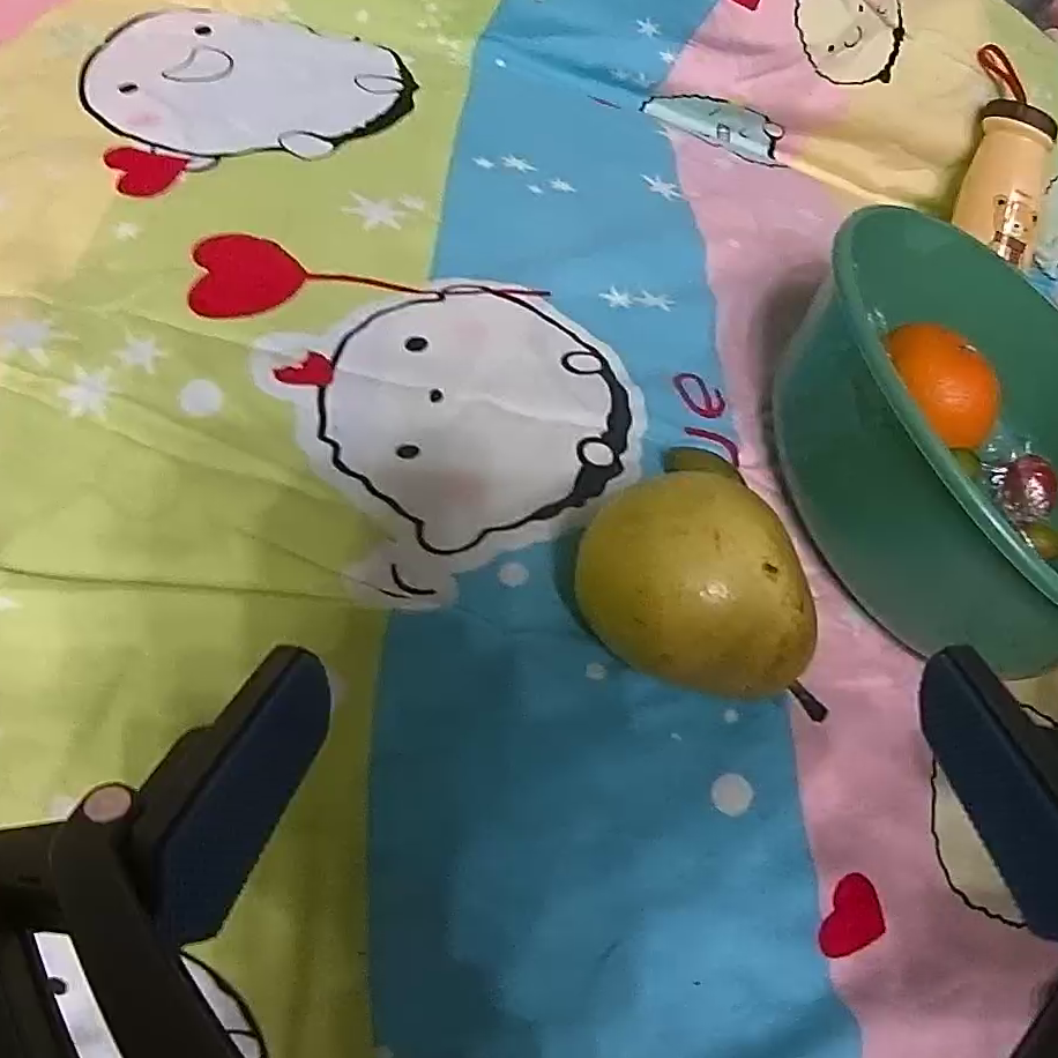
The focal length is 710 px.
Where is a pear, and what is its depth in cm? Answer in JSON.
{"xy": [691, 583], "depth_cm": 15.8}
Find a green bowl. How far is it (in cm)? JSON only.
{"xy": [916, 536], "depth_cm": 19.8}
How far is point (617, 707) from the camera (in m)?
0.179
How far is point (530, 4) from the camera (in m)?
0.369
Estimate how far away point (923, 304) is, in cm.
31.6
